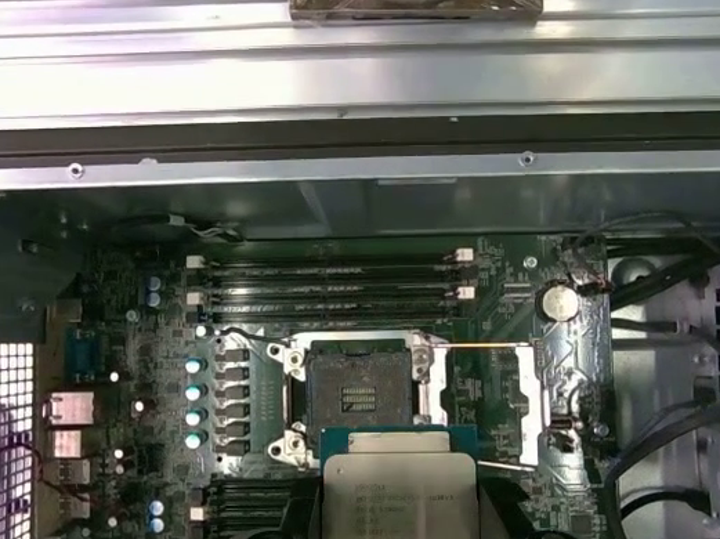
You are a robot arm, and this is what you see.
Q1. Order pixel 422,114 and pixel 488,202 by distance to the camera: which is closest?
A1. pixel 488,202

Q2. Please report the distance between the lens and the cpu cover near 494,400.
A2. 30.3 cm

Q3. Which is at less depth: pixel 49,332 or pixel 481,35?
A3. pixel 49,332

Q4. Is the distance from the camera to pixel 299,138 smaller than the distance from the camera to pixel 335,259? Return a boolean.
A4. true

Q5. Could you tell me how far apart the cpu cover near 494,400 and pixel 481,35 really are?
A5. 22.3 cm

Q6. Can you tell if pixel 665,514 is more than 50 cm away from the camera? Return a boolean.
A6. false

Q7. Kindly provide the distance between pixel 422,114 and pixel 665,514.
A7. 27.7 cm

